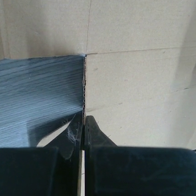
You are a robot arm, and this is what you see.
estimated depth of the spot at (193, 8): 18 cm
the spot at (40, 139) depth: 18 cm
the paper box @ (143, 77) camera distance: 20 cm
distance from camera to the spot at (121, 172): 3 cm
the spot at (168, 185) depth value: 3 cm
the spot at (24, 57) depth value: 13 cm
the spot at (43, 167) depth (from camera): 3 cm
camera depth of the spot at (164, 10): 17 cm
